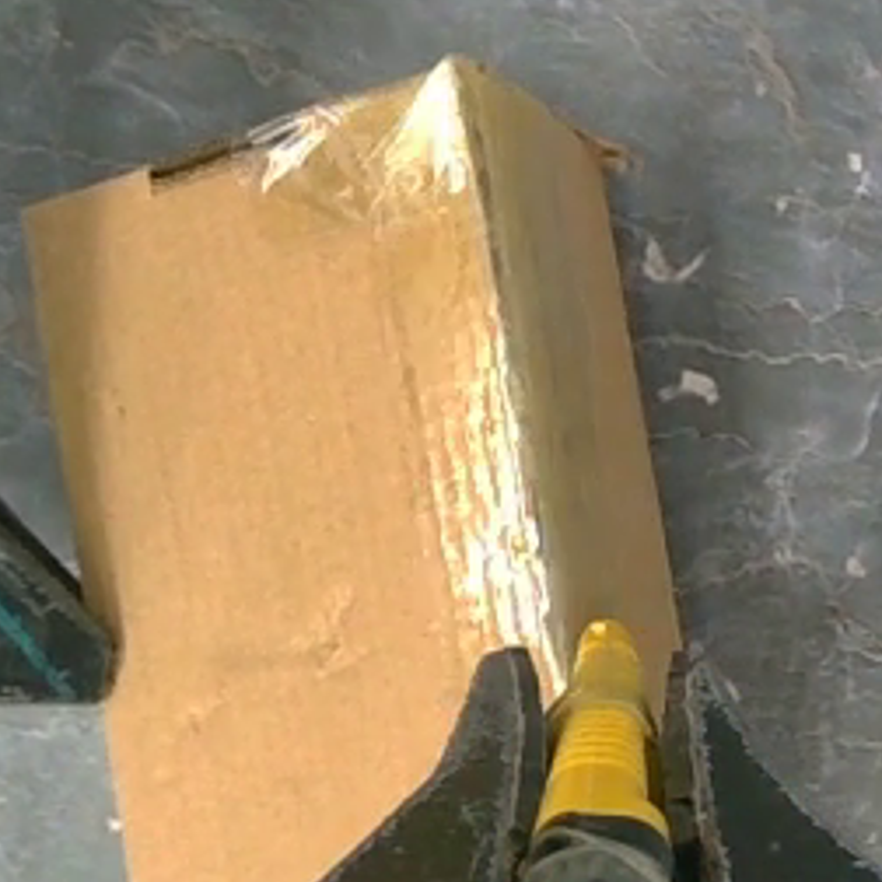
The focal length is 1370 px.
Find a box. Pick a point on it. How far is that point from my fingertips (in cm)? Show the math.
Where the fingertips would meet: pixel (610, 691), depth ≈ 14.9 cm
Box: pixel (351, 418), depth ≈ 22.2 cm
Ahead = object depth − fingertip depth = 22.2 − 14.9 = 7.3 cm
Right of the fingertips ≈ -4.3 cm
Down from the fingertips ≈ -3.5 cm
Straight-line distance = √(ahead² + right² + down²) = √(7.3² + (-4.3)² + (-3.5)²) = 9.2 cm
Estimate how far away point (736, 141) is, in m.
0.263
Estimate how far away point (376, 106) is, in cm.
21.6
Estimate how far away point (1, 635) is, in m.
0.225
